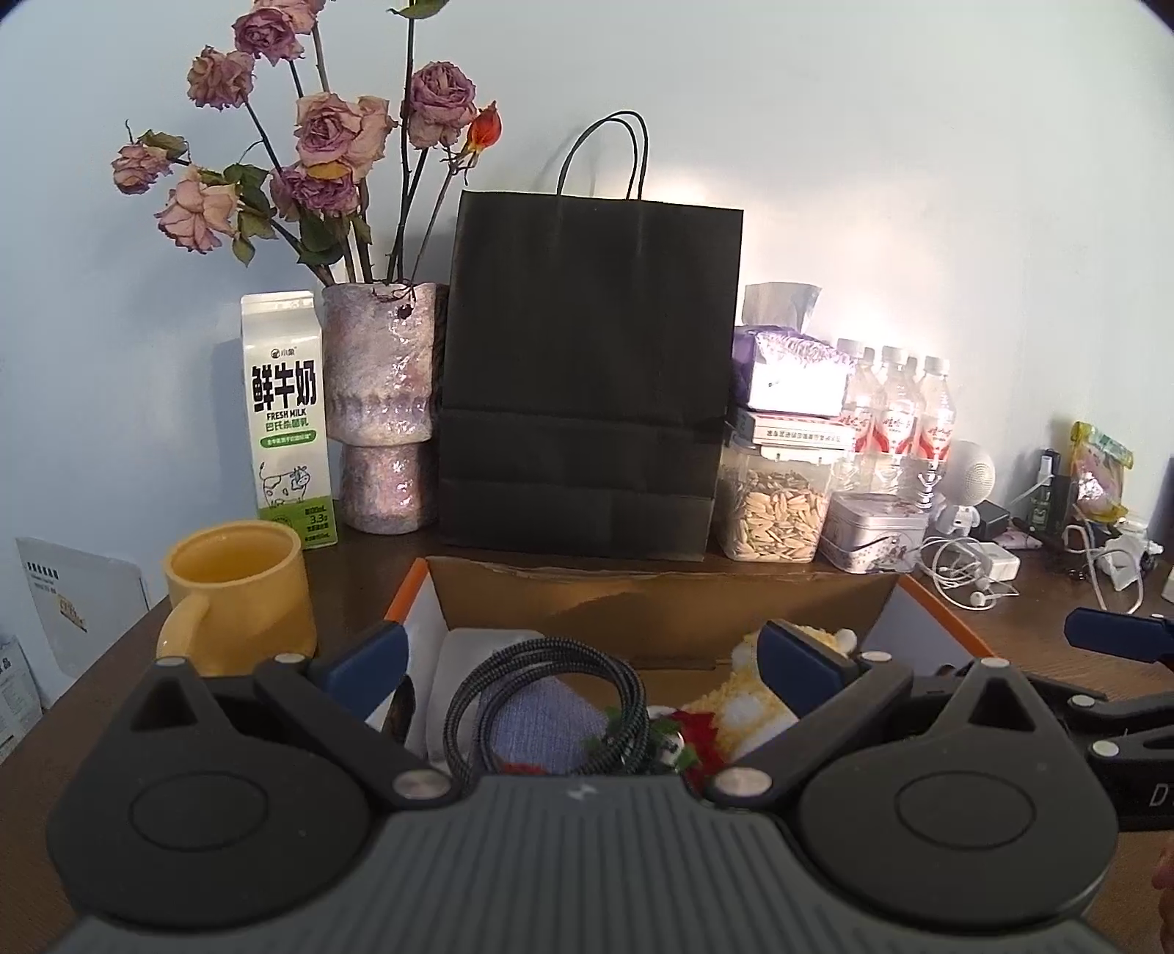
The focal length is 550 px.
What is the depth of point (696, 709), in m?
0.235
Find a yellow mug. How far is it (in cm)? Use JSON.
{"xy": [238, 588], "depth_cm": 25.6}
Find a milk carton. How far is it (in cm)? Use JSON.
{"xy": [279, 326], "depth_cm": 40.1}
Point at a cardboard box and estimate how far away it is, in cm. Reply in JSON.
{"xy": [679, 627], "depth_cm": 34.1}
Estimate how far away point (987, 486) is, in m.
0.549
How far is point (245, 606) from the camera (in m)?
0.261
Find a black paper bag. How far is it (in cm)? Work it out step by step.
Position in the image: (585, 392)
Edge pixels: (447, 320), (730, 345)
Size in the image = √((730 - 447)² + (345 - 320)²) = 284 px
Real size ≈ 24.7 cm
Distance = focal length × real size / size in the image = 550 × 24.7 / 284 = 47.8 cm
